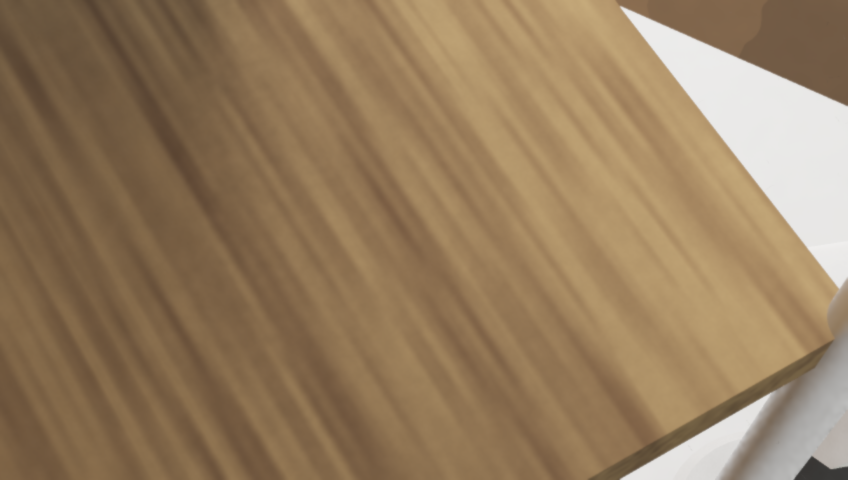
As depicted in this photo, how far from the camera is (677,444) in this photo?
354 mm

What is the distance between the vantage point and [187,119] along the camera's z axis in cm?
36.7

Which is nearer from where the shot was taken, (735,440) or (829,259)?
(829,259)

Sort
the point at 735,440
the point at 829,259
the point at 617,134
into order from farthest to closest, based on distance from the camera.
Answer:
the point at 735,440 > the point at 829,259 > the point at 617,134

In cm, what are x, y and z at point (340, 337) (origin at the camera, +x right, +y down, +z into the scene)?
(-1.7, 2.0, 34.5)

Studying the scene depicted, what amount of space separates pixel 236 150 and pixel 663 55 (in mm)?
415

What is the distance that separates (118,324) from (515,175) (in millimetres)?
91

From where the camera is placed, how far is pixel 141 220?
13.96 inches

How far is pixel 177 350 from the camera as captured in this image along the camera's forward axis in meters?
0.341

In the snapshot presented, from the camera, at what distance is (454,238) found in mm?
358

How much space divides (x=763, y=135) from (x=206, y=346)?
0.439 m

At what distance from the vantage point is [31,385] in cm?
33.5

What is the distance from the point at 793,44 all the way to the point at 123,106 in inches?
38.49

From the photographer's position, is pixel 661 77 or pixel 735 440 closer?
pixel 661 77

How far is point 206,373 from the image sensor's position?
1.113ft

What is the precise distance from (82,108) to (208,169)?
0.032 m

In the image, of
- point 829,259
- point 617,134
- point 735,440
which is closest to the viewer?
point 617,134

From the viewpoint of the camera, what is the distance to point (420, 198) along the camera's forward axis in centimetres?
36.2

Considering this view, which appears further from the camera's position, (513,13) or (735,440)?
(735,440)

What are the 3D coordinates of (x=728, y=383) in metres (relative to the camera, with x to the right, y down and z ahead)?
(0.063, 0.030, 0.347)

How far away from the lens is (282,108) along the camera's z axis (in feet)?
1.215

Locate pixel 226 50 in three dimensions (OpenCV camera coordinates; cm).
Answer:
(-4.4, -4.2, 37.6)
